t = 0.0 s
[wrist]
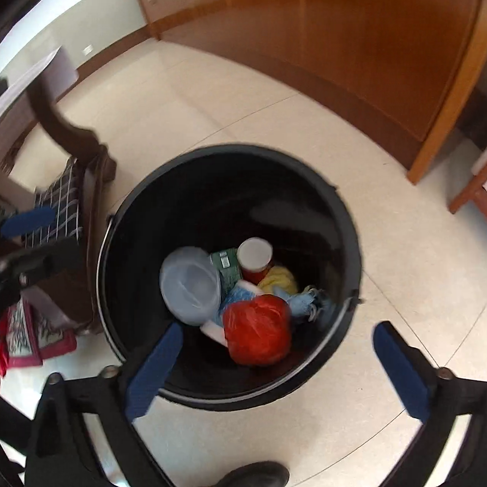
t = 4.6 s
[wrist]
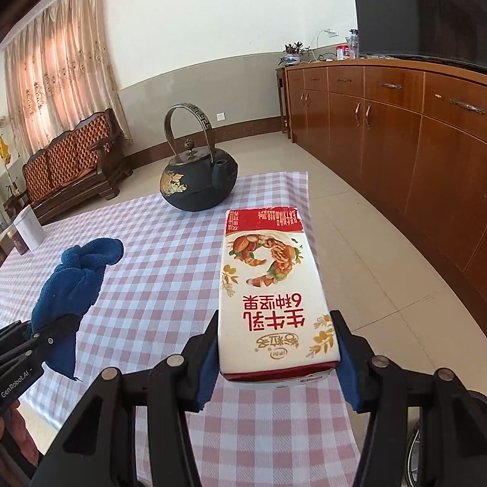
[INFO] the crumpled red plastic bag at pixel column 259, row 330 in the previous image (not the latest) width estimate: 0.069m
